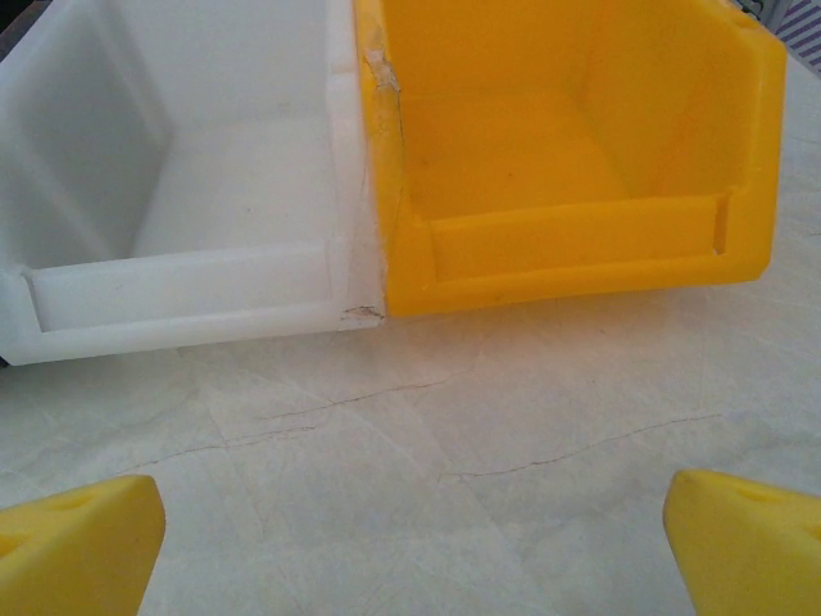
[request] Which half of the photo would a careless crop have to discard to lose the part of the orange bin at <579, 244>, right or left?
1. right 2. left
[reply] 1.
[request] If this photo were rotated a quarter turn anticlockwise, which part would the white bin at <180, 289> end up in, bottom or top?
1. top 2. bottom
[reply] 2.
